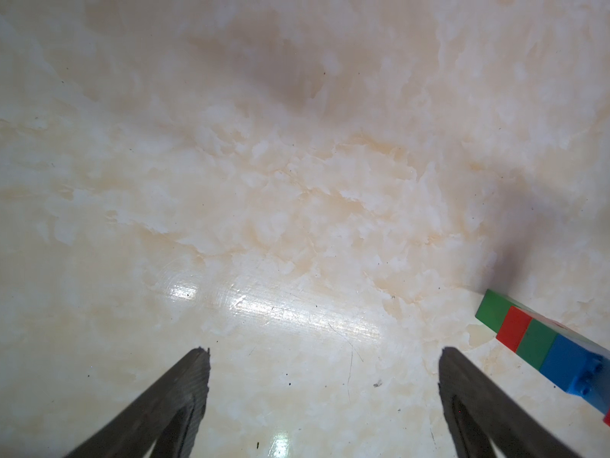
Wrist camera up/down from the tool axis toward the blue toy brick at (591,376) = down
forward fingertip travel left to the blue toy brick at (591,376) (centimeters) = 4.8
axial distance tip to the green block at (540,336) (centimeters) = 7.7
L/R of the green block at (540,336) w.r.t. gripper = right
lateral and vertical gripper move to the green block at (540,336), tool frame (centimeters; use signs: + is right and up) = +17.2, -7.6
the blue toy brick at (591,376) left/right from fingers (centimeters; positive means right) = +18.5
